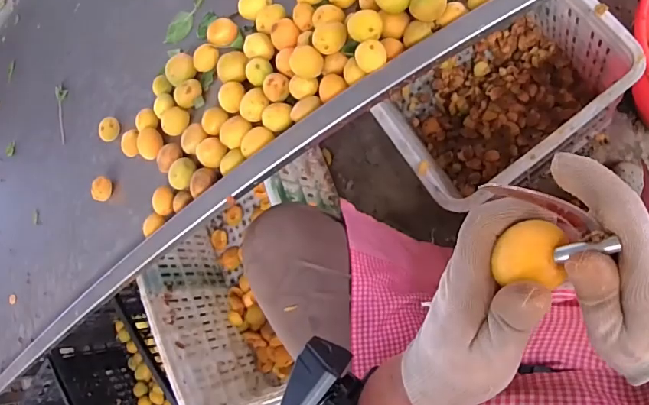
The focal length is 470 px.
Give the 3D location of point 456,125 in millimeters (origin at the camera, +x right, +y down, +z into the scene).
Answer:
(239, -141, 829)

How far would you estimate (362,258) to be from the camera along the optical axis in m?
0.534

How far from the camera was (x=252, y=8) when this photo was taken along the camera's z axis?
0.575m

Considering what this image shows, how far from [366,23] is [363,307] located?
0.301 metres

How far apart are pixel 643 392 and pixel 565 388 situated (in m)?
0.056

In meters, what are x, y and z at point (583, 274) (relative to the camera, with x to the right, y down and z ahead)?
(0.113, 0.034, 0.185)

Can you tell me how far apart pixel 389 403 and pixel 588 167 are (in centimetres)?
17.8

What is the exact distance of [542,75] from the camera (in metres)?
0.774

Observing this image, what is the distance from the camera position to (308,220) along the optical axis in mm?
558

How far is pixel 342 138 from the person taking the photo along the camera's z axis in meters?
1.003

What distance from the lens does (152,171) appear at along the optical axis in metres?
0.687

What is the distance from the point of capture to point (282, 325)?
0.510 m

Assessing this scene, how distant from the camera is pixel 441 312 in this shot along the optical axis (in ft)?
0.773

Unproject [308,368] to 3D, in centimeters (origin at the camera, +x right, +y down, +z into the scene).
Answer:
(-1.3, 10.4, 28.6)

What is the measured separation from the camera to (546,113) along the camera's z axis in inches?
29.78

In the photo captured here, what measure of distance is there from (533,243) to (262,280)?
35.7 centimetres
